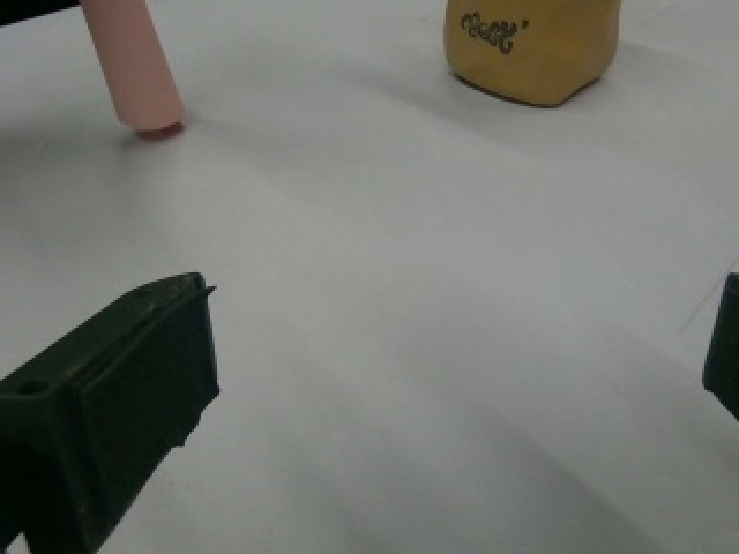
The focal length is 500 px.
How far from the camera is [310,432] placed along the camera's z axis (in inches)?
5.27

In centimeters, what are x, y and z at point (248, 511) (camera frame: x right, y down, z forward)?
(-2.9, 5.6, 12.2)

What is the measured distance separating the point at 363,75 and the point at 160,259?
0.156 metres

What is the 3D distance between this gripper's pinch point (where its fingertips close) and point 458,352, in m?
0.037

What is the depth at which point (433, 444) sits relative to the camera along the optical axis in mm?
126

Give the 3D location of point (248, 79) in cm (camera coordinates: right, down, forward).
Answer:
(-6.8, -11.3, 29.4)

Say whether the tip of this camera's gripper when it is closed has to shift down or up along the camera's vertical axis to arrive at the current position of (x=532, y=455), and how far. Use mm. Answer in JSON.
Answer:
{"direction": "down", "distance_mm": 38}

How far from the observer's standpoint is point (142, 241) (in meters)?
0.202

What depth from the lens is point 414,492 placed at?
11.9 cm

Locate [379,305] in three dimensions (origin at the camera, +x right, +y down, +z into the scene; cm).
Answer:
(0.4, 0.9, 16.1)

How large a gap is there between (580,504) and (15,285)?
20.1 centimetres

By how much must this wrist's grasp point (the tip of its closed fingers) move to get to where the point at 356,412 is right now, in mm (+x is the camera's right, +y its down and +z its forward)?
(-23, 30, 25)

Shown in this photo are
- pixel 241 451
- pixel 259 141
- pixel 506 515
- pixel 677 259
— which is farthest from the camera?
pixel 259 141

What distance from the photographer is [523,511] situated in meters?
0.111

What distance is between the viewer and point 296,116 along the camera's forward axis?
0.257m

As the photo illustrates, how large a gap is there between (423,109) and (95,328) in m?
0.206

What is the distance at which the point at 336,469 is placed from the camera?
0.126m

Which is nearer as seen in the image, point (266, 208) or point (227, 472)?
point (227, 472)

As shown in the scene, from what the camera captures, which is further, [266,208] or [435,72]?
[435,72]

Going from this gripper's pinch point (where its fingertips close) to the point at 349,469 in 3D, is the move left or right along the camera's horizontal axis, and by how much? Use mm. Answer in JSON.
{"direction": "left", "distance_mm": 24}

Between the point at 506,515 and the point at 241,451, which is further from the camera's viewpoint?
the point at 241,451

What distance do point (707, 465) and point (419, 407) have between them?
7.1 centimetres

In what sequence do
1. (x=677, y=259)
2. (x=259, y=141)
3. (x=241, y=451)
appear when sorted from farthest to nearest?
(x=259, y=141) > (x=677, y=259) > (x=241, y=451)

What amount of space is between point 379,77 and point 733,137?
0.573 feet

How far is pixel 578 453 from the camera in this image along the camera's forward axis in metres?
0.118

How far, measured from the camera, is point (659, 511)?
106 millimetres

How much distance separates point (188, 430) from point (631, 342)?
4.61 inches
